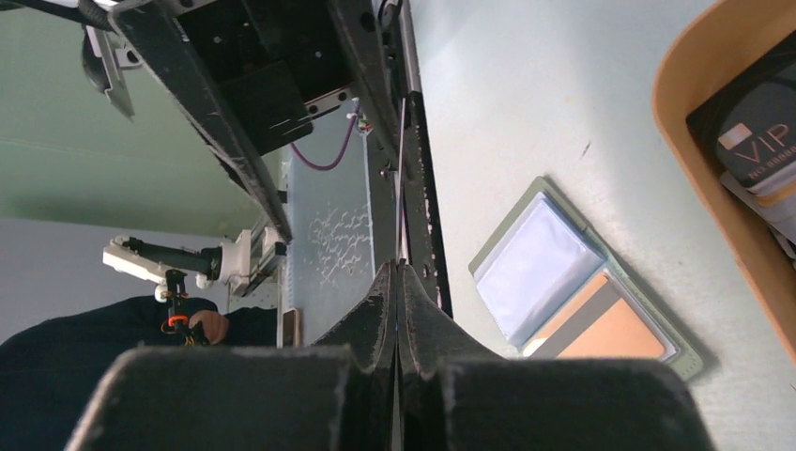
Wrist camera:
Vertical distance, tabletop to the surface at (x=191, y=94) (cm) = 23.8
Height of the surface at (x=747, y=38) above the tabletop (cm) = 2.1
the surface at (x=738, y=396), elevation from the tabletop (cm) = 0.0
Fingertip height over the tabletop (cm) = 16.7
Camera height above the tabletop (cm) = 24.6
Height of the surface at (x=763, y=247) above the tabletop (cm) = 2.2
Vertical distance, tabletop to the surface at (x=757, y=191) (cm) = 2.6
